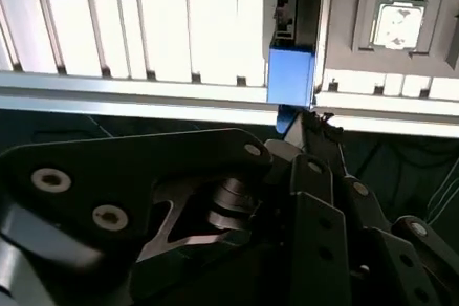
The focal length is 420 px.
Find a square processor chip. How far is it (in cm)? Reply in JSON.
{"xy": [397, 18], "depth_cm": 30.6}
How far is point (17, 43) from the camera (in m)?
0.349
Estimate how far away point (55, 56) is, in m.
0.355
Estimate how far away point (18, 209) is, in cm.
6.6
